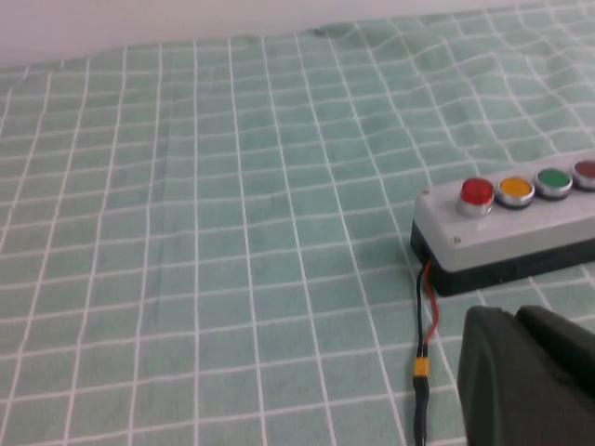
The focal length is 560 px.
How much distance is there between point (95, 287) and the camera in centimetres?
50.9

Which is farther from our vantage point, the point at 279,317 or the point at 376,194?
the point at 376,194

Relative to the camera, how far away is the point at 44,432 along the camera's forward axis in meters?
0.415

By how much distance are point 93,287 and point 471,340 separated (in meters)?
0.453

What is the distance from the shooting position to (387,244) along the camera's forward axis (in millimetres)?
515

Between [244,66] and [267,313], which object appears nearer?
[267,313]

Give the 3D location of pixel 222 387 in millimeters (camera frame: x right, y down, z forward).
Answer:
(-52, 120, 430)

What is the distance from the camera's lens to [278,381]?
430 mm

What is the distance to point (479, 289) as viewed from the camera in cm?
47.0

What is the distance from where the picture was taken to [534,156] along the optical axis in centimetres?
57.8

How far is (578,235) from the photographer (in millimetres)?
450

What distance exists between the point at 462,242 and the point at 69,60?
0.636m

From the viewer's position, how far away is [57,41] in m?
0.785

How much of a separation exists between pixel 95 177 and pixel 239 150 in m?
0.160

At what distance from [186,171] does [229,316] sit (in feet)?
0.670

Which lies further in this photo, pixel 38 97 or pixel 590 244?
pixel 38 97

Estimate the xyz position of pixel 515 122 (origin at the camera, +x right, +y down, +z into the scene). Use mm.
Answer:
(245, -118, 620)
